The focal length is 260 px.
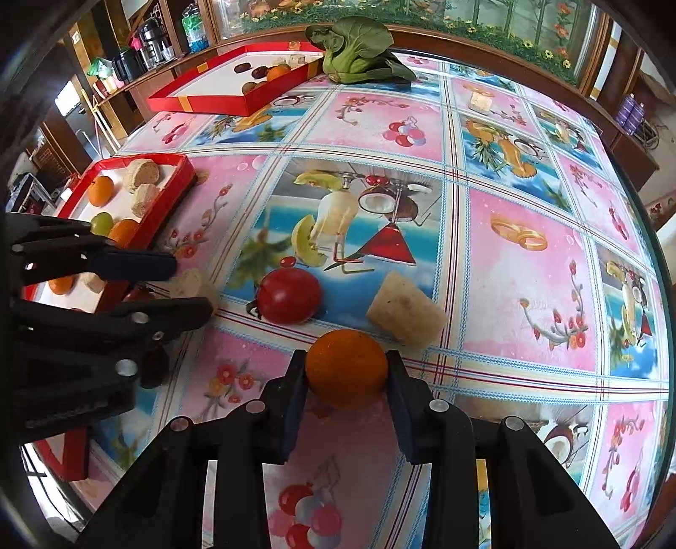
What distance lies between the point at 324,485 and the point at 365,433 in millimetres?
36

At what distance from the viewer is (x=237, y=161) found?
0.210 m

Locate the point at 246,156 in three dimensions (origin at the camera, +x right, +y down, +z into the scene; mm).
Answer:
(-84, -110, 213)

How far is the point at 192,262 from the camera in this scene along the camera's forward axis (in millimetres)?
164

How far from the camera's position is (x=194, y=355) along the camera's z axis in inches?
5.23

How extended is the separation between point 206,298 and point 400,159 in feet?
0.581

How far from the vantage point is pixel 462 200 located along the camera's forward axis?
175mm

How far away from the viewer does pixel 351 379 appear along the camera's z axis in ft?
0.312

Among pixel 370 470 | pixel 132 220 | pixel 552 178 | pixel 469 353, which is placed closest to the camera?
pixel 370 470

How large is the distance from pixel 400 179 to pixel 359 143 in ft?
0.189

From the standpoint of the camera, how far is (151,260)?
0.120 metres

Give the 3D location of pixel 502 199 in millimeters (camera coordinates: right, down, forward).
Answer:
(134, -64, 176)

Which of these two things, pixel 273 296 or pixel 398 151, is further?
pixel 398 151

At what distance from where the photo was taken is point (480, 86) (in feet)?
0.965

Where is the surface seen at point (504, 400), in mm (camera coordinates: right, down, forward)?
(94, 70, 111)

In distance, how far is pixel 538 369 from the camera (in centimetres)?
11.6

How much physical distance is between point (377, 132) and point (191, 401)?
0.846ft

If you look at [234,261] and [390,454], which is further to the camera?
[234,261]

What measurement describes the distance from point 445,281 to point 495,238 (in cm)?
5.7

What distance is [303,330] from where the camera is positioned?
0.451 ft

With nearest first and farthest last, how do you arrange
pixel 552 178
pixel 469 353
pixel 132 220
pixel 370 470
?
pixel 370 470 → pixel 469 353 → pixel 132 220 → pixel 552 178

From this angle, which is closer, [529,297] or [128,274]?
[128,274]

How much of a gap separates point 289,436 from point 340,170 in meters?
0.181
